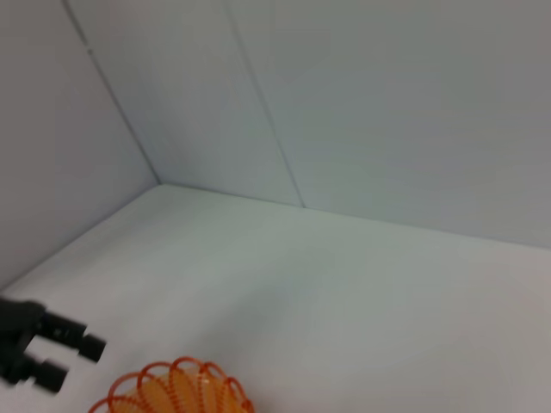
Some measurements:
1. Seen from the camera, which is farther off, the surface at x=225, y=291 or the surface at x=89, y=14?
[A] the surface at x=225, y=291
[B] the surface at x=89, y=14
B
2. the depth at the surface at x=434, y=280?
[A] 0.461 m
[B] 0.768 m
A
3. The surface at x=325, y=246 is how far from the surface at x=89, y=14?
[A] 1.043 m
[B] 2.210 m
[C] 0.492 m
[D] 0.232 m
C
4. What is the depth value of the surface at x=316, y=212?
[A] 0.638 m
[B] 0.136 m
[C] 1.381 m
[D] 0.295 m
A
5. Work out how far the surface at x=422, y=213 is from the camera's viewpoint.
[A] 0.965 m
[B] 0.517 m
B
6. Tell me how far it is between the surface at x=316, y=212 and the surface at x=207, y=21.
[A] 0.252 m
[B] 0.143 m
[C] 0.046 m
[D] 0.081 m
A
